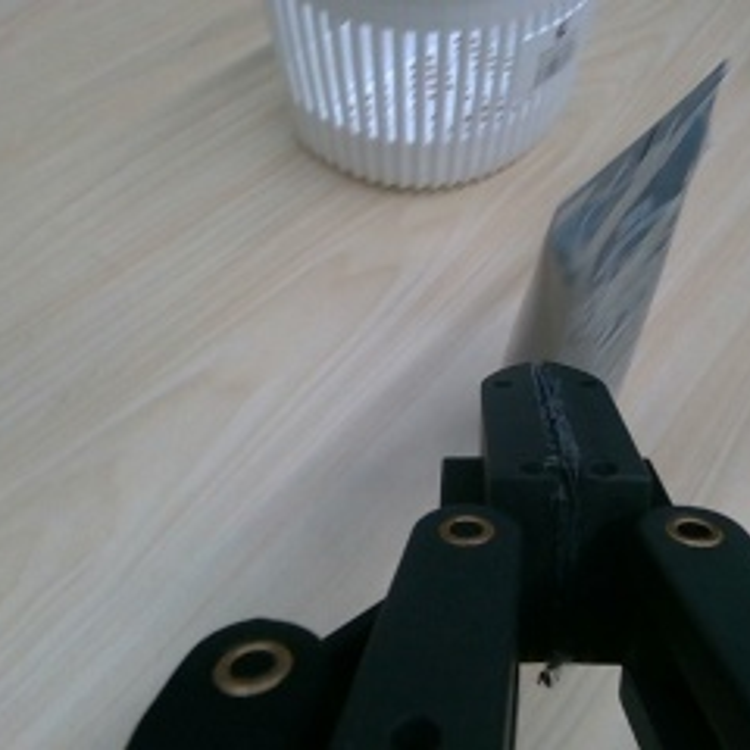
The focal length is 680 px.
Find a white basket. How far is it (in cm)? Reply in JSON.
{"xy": [429, 79], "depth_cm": 26.0}
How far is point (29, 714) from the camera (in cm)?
19.3
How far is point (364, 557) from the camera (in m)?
0.23
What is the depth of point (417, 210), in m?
0.31
